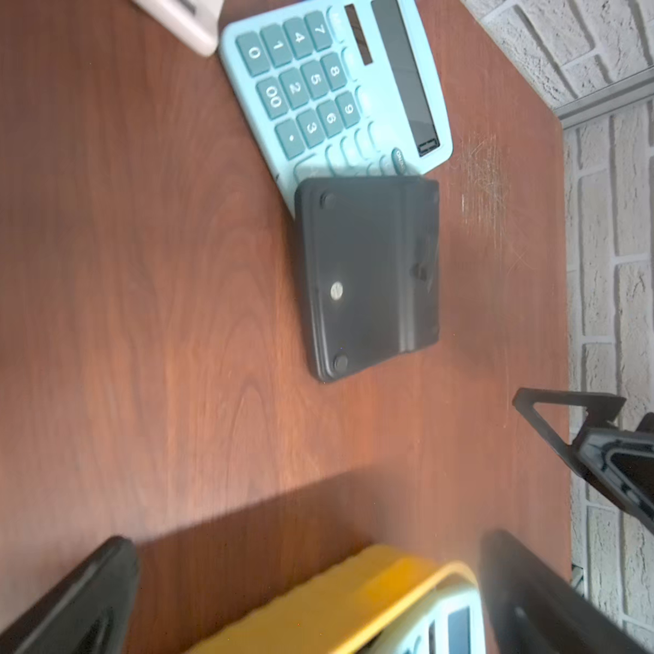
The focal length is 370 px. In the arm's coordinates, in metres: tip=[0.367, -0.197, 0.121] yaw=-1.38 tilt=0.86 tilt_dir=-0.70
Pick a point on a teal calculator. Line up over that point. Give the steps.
Teal calculator: pixel (328, 66)
Spot straight below the gripper: (159, 454)
Error right in the picture ≈ 0.088 m
Error up in the picture ≈ 0.207 m
Picture right, in the arm's axes = (cos(yaw), sin(yaw)) = (cos(-1.38), sin(-1.38)) = (0.190, -0.982)
Picture up, in the arm's axes = (-sin(yaw), cos(yaw)) = (0.982, 0.190)
Move = error right × picture right + error up × picture up = 0.088 × (0.190, -0.982) + 0.207 × (0.982, 0.190) = (0.220, -0.047) m
Target = tip + move = (0.367, -0.197) + (0.220, -0.047) = (0.587, -0.244) m
Length of the move = √(0.220² + (-0.047)²) = 0.225 m
Lined up before the move (within 0.02 m)? 0.225 ≥ 0.02, so no
